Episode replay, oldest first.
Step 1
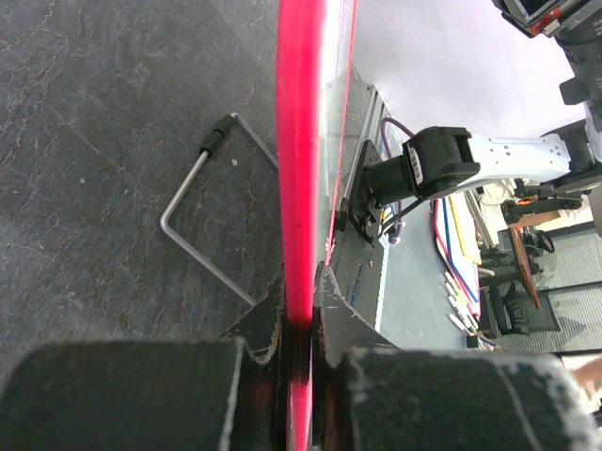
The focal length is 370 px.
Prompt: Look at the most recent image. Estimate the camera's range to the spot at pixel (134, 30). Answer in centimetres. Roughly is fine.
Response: 27

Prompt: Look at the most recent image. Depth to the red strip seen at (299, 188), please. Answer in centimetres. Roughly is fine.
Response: 6

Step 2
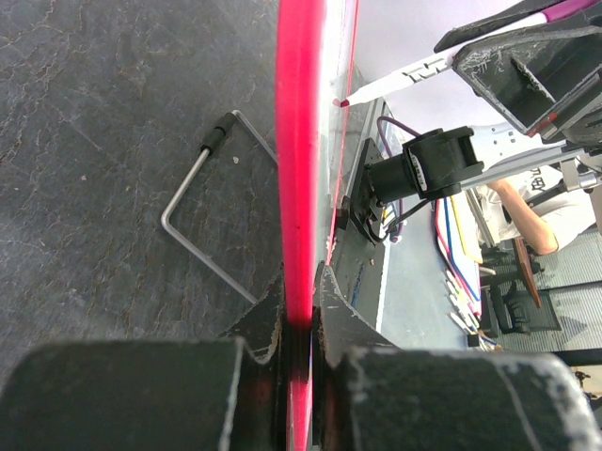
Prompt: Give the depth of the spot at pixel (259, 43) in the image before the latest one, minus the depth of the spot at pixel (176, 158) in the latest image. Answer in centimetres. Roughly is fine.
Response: 15

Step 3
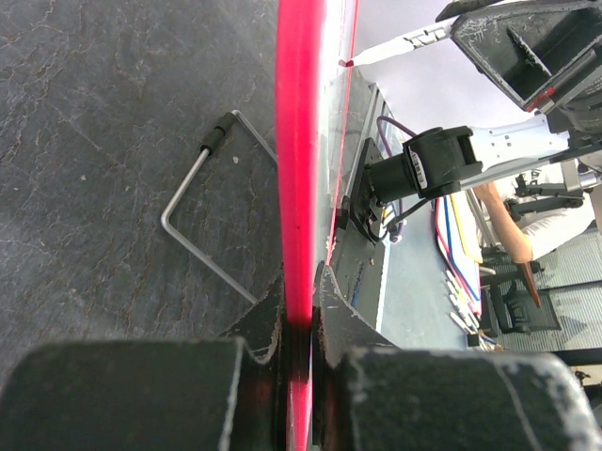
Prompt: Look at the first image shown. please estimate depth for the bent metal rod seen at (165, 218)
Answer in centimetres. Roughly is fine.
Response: 25

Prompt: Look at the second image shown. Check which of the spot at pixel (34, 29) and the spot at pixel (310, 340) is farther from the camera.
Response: spot at pixel (34, 29)

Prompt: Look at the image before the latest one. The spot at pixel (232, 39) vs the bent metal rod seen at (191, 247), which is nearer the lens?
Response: bent metal rod seen at (191, 247)

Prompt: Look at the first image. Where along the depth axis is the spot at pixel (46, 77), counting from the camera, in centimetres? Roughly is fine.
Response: 21

